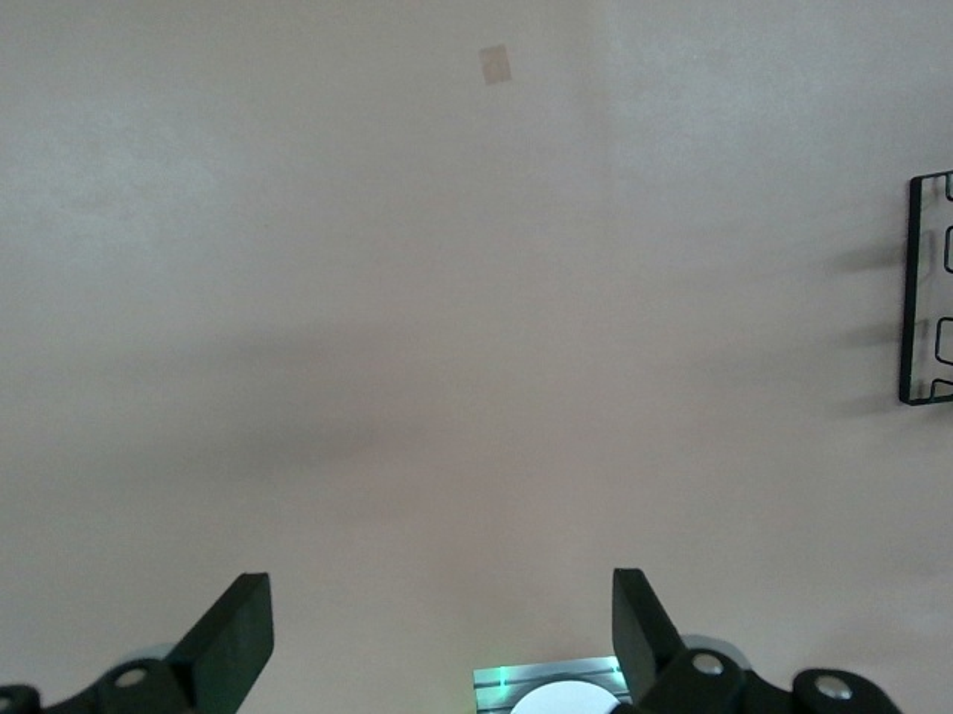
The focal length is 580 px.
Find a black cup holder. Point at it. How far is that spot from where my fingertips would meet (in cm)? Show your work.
Where the fingertips would meet: at (445, 581), depth ≈ 16.4 cm
Black cup holder: at (926, 290), depth ≈ 55.9 cm
Ahead = object depth - fingertip depth = 55.9 - 16.4 = 39.5 cm
Right of the fingertips ≈ 44.6 cm
Down from the fingertips ≈ -13.3 cm
Total distance = sqrt(ahead^2 + right^2 + down^2) = sqrt(39.5^2 + 44.6^2 + (-13.3)^2) = 61.0 cm
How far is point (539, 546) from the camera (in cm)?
62.6
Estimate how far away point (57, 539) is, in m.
0.613
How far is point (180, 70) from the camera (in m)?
0.498
